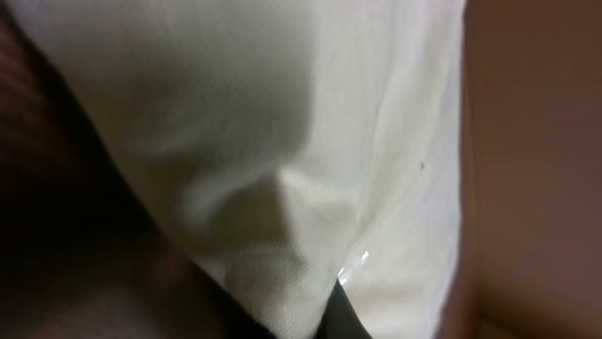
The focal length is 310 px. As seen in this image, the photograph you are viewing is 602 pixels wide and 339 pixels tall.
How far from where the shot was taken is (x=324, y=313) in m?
0.063

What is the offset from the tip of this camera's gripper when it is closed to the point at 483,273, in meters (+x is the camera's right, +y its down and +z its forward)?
(0.432, 0.210, 0.621)

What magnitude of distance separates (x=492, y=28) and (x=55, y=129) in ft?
1.063

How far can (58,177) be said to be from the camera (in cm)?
6.7

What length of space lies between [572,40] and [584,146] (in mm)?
129

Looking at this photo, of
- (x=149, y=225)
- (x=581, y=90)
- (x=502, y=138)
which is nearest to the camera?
(x=149, y=225)

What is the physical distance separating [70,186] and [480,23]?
12.73 inches

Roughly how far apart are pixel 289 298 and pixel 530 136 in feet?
1.239

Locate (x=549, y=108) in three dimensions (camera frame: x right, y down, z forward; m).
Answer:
(0.245, -0.061, 0.297)

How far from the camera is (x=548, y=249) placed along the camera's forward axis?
1.625ft

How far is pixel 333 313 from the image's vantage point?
0.208 feet

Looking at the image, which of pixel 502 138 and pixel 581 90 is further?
pixel 502 138

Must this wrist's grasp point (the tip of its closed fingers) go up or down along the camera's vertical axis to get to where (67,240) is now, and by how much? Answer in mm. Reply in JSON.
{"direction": "up", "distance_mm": 17}

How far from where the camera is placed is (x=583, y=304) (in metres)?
0.585

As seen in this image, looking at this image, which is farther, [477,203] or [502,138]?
[477,203]

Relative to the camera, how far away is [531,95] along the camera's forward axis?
0.974 ft

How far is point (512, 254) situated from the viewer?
1.887 feet

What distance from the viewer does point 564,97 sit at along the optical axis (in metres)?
0.281

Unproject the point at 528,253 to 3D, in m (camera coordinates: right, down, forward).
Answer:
(0.406, 0.149, 0.541)

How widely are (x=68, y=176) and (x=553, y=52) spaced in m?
0.341

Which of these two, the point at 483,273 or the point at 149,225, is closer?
the point at 149,225

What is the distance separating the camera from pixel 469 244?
20.62 inches

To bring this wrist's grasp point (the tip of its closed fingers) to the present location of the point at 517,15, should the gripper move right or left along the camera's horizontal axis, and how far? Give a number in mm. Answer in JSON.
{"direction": "right", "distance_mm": 180}

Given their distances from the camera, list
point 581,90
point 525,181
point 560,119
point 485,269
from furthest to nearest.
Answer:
point 485,269 > point 525,181 > point 560,119 > point 581,90

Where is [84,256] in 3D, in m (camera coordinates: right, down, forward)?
(-0.052, 0.021, 0.072)

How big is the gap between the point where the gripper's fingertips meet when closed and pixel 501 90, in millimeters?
323

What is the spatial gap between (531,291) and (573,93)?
57.1cm
